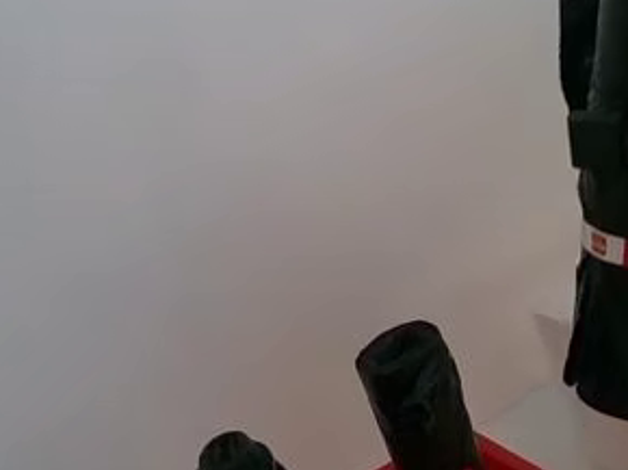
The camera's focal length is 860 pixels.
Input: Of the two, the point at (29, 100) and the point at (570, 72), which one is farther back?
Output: the point at (29, 100)
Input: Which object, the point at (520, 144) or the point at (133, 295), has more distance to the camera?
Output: the point at (520, 144)
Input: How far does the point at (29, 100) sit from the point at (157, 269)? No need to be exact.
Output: 11 centimetres
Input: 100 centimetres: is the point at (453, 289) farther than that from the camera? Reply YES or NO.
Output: NO
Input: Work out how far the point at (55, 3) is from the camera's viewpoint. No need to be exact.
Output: 47 centimetres
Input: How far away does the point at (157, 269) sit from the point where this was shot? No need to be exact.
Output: 50 centimetres
